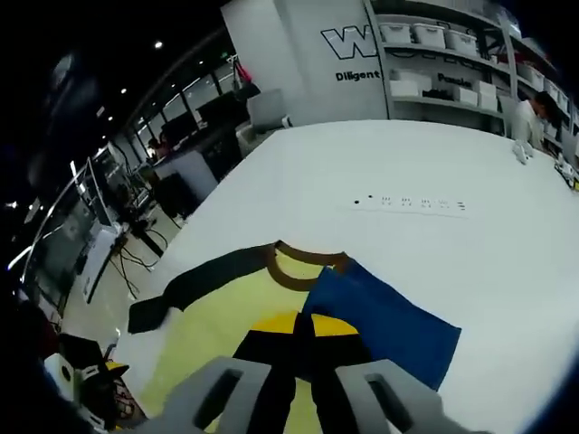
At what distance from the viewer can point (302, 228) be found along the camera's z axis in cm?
36.3

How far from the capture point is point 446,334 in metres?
0.153

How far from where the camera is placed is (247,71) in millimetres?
1722

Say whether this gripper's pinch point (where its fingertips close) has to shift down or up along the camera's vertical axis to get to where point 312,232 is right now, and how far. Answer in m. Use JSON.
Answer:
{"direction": "up", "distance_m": 0.043}

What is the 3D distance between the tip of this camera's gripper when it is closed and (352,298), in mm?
125

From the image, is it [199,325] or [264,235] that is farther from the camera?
[264,235]

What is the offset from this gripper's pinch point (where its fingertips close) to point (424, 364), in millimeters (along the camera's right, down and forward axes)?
(131, 103, 11)

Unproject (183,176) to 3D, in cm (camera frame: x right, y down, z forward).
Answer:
(-142.5, -60.3, 195.3)

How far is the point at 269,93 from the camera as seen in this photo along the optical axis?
5.639 ft

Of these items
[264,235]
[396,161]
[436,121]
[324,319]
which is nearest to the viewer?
[324,319]

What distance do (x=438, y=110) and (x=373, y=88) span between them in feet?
2.758

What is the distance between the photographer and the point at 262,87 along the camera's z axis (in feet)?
6.139

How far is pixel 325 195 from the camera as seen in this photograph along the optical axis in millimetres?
416

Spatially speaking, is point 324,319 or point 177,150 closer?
point 324,319

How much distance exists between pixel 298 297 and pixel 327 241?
4.32 inches

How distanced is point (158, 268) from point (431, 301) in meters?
0.597

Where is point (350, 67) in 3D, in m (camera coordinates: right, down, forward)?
(0.596, -1.891, 1.624)

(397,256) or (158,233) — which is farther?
(158,233)

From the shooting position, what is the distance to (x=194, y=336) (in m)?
0.247

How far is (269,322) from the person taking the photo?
0.090m

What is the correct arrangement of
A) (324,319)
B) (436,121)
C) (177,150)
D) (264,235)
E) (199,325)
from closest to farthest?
1. (324,319)
2. (199,325)
3. (264,235)
4. (436,121)
5. (177,150)

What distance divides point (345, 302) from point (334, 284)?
3.1 cm

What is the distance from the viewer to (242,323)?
250 mm

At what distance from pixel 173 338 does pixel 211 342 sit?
0.325 feet

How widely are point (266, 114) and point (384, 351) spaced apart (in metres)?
2.288

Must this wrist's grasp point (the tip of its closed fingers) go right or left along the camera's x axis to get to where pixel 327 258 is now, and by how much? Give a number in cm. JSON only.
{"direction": "right", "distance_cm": 3.0}

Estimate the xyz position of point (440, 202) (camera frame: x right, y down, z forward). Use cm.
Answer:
(28.3, -4.9, 30.9)
